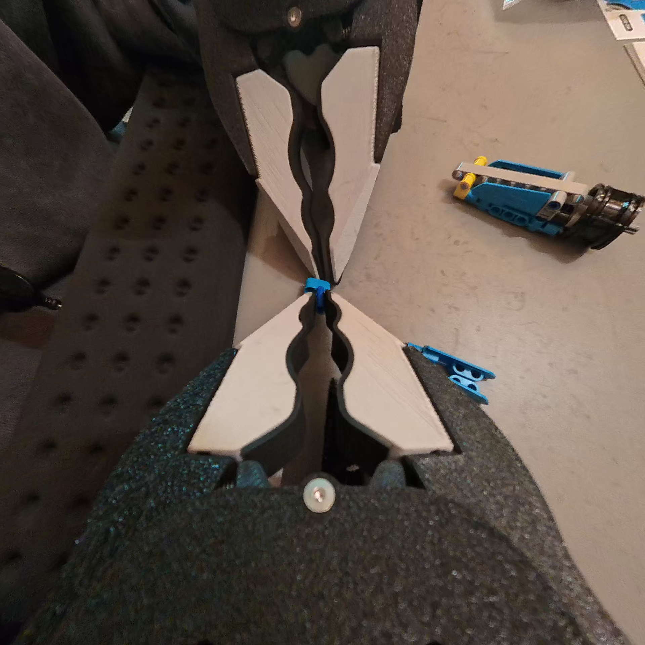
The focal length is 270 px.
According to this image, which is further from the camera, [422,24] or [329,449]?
[422,24]

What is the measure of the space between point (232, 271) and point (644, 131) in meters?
0.299

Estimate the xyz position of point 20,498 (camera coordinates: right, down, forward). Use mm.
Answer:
(-136, 79, 122)

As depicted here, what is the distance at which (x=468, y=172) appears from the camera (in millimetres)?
170

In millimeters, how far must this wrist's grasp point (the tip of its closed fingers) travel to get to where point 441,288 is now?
74

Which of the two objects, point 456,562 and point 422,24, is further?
point 422,24

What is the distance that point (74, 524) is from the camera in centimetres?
11.8

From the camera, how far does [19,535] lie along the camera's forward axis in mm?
117

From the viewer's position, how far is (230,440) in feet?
0.215

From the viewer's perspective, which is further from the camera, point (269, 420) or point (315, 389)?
point (315, 389)

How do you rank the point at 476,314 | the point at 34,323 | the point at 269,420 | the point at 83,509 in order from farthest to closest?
the point at 34,323
the point at 476,314
the point at 83,509
the point at 269,420

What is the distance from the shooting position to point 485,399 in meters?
0.133

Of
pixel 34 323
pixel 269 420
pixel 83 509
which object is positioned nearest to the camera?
pixel 269 420

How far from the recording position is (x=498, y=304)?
6.23 inches

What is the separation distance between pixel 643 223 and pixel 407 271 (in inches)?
5.86

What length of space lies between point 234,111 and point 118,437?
0.163 metres

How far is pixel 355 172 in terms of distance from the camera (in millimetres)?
128

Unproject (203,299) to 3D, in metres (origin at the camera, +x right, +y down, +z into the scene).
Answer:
(-0.066, -0.013, 0.151)

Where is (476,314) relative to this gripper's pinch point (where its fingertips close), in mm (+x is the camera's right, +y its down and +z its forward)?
(90, 11, 5)

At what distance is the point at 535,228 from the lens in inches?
6.55

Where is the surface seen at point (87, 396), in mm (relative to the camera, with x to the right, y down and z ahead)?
(-118, 37, 135)

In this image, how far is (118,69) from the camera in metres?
0.229

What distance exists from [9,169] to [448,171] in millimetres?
284

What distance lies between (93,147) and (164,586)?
0.939ft

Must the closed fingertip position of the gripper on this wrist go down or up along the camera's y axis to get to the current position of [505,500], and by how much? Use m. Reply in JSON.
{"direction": "down", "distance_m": 0.051}

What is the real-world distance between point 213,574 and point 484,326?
0.162 m

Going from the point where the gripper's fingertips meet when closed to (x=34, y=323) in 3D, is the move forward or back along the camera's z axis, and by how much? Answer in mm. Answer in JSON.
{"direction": "forward", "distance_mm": 29}
